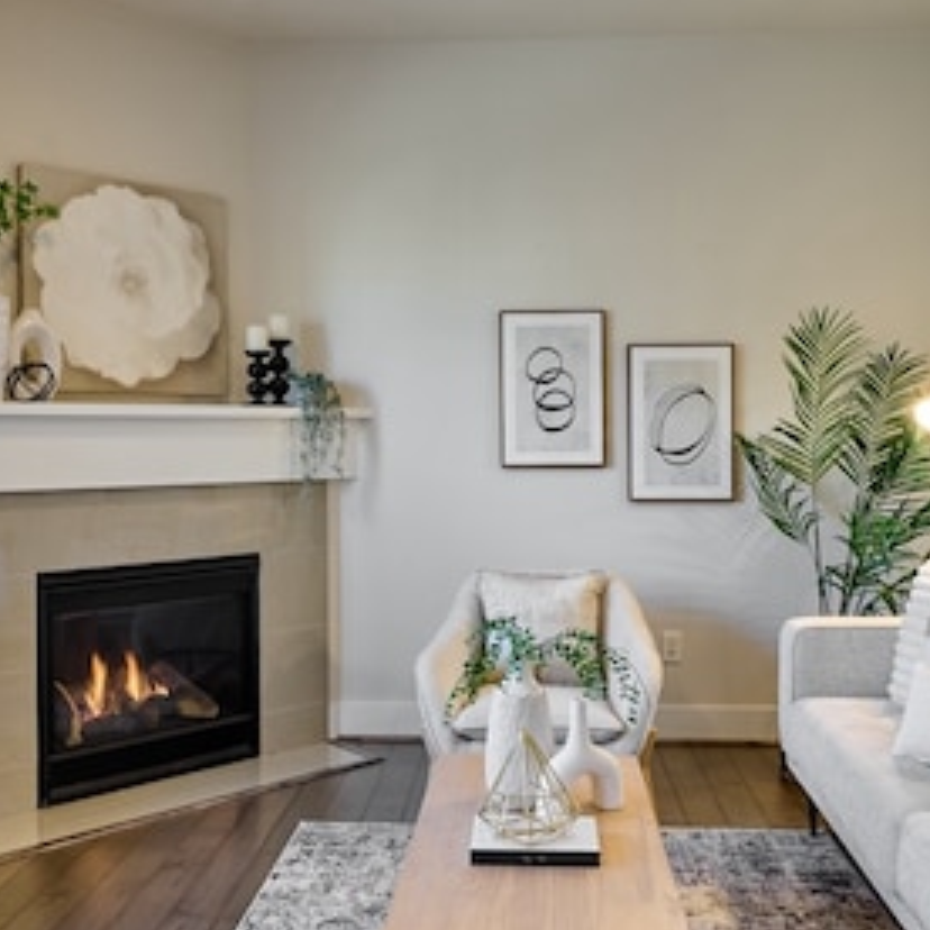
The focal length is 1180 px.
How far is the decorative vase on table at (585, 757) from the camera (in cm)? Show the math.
Edge pixels: (569, 702), (621, 808)
Real size: about 25.2 cm
Size in the image = sqrt((621 - 569)^2 + (808 - 702)^2) = 118 px
Distance = focal length * real size / size in the image = 1180 * 25.2 / 118 = 252.0 cm
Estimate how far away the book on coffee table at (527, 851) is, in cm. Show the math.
Edge pixels: (468, 840), (600, 840)
Real size: about 24.8 cm
Size in the image = 600 - 468 = 132 px
Distance = focal length * real size / size in the image = 1180 * 24.8 / 132 = 221.7 cm
